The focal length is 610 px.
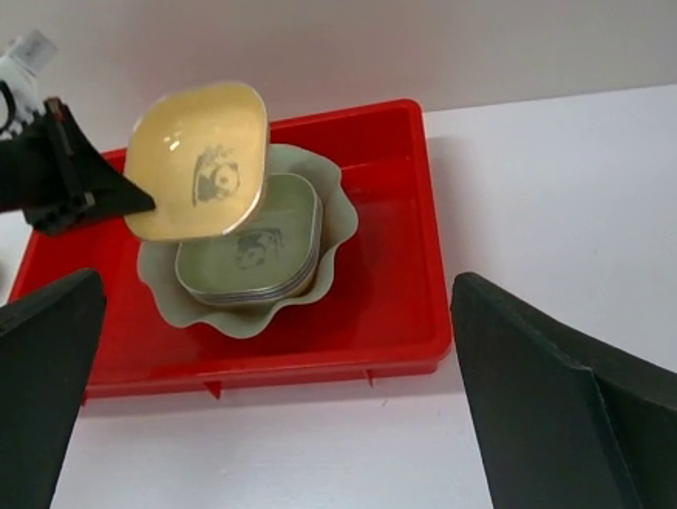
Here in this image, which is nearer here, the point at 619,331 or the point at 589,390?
the point at 589,390

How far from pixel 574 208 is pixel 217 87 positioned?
366mm

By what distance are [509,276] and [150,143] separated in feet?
1.18

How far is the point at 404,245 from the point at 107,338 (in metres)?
0.33

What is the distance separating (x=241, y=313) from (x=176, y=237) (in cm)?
10.2

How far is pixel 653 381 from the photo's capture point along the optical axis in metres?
0.09

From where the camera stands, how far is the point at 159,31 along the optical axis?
63.5cm

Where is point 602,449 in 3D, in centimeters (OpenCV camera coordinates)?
(3.3, 2.4, 8.0)

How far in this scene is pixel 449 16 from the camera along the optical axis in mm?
604

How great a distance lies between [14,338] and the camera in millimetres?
101

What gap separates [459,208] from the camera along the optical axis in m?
0.64

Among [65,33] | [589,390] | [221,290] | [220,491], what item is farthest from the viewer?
[65,33]

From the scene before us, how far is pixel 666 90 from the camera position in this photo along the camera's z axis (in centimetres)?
66.5

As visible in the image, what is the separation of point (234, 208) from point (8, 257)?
0.41 m

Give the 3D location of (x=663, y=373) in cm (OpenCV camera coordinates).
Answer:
(4.6, 1.7, 9.1)

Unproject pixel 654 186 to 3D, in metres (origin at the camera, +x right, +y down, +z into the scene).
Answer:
(0.307, -0.067, 0.606)

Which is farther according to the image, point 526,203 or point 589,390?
point 526,203

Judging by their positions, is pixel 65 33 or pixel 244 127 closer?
pixel 244 127

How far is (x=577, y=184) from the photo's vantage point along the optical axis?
2.052ft

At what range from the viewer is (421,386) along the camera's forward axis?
546 millimetres

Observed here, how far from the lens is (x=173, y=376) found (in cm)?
51.4

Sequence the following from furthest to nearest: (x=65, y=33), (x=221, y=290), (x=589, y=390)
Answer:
(x=65, y=33), (x=221, y=290), (x=589, y=390)

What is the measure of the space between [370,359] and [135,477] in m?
0.25
